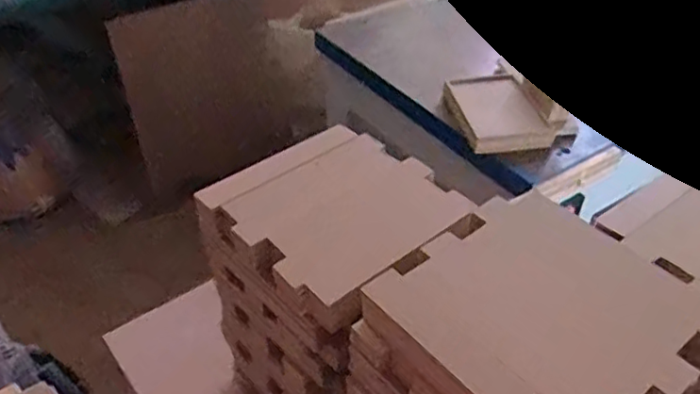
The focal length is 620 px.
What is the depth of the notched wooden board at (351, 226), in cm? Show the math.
Opposite edges: (196, 195), (473, 207)
Real span ≈ 22.7 cm
Span in pixels = sqrt((473 - 196)^2 + (207 - 195)^2) = 277 px
Depth = focal length * real span / span in pixels = 620 * 22.7 / 277 = 50.8 cm
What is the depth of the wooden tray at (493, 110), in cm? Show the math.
Opposite edges: (460, 129), (559, 129)
Real span ≈ 14.2 cm
Span in pixels = 559 - 460 = 99 px
Depth = focal length * real span / span in pixels = 620 * 14.2 / 99 = 88.9 cm
